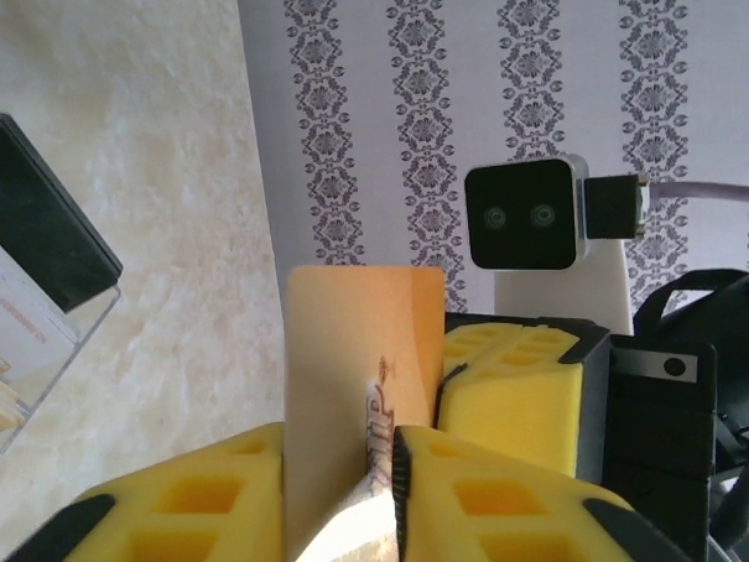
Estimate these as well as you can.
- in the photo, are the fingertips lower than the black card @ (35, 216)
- yes
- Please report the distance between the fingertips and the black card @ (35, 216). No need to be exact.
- around 7 in
